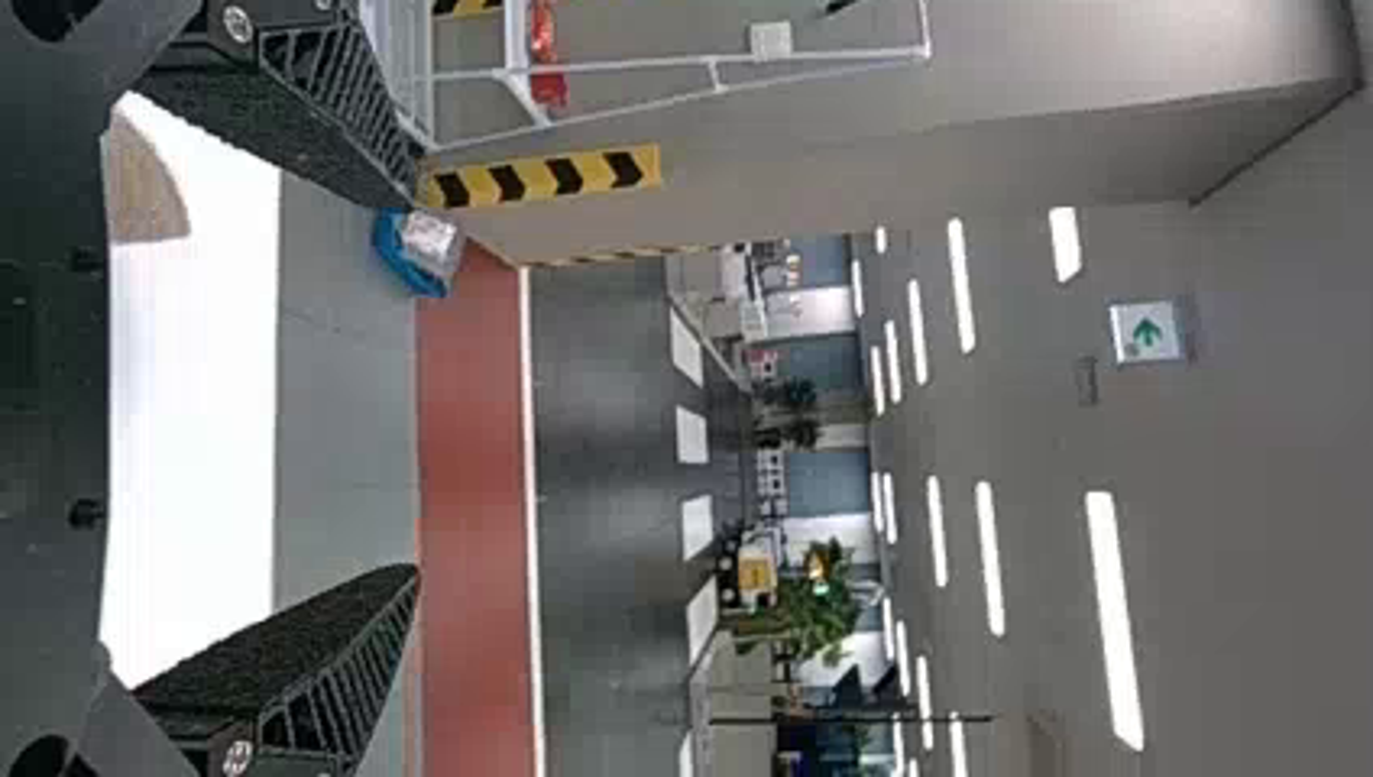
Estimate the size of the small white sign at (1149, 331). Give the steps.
Actual size ≈ 23.6 cm
Edge pixels: (1115, 334), (1180, 329)
Size in pixels = √((1180 − 1115)² + (334 − 329)²) = 65 px
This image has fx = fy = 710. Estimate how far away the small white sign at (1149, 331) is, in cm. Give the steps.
Distance from the camera = focal length × actual size / size in pixels = 710 × 23.6 / 65 = 257.8 cm
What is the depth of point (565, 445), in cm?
352.4
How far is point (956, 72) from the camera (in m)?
1.993
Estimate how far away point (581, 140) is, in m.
2.152
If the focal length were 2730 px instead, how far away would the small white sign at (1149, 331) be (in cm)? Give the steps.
Distance from the camera = focal length × actual size / size in pixels = 2730 × 23.6 / 65 = 991.2 cm
